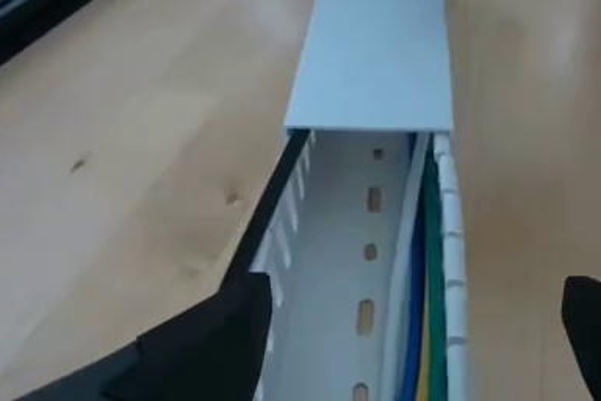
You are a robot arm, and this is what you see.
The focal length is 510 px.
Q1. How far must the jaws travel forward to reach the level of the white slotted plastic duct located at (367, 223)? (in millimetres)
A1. 74

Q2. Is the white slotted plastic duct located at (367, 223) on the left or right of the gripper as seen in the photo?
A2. left

